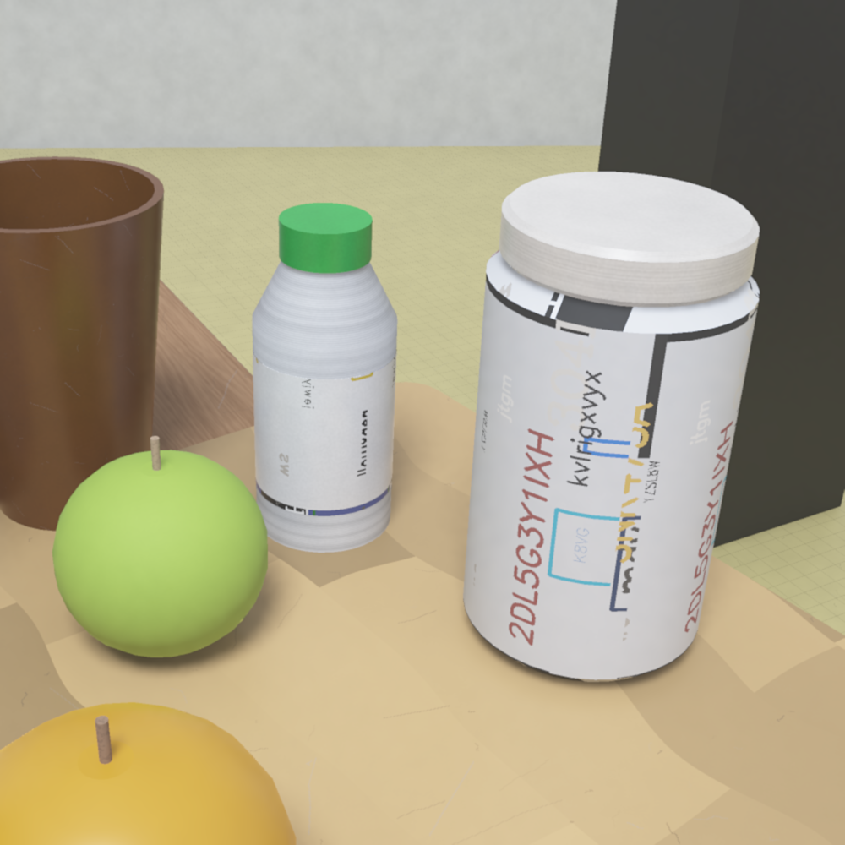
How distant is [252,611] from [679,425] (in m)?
0.154

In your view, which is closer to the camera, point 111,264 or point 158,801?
point 158,801

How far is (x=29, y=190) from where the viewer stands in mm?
439

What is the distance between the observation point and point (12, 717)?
35.4 cm

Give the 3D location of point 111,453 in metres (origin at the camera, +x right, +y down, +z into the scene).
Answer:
(-0.106, 0.011, 0.428)

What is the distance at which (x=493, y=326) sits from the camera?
0.344m

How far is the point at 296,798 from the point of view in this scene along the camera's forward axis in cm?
33.2

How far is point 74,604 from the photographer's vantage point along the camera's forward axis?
1.175ft

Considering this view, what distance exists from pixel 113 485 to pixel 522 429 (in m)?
0.118

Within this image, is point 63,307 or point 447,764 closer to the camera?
point 447,764

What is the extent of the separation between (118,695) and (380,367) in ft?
0.430

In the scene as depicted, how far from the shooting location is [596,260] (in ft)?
1.027

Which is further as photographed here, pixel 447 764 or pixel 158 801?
pixel 447 764

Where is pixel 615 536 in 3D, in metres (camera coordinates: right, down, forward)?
(0.053, 0.032, 0.346)

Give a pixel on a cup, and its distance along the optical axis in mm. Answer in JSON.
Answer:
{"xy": [74, 325], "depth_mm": 394}

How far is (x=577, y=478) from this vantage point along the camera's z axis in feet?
1.113

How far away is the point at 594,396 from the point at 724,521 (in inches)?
53.33

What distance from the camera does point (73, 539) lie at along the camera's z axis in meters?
0.355
